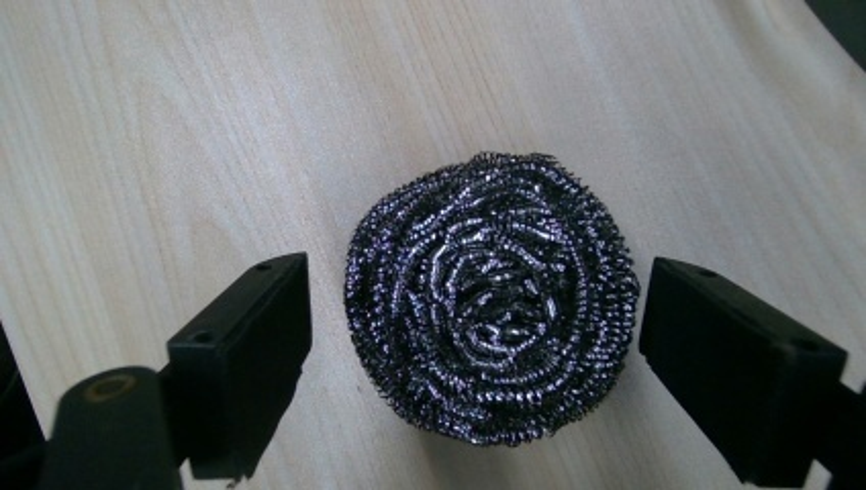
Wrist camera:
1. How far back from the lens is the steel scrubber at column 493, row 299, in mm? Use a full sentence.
The camera is separated from the steel scrubber at column 493, row 299 by 81 millimeters.
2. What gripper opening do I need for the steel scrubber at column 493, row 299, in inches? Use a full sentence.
A grasp on the steel scrubber at column 493, row 299 requires a jaw opening of about 2.2 inches.
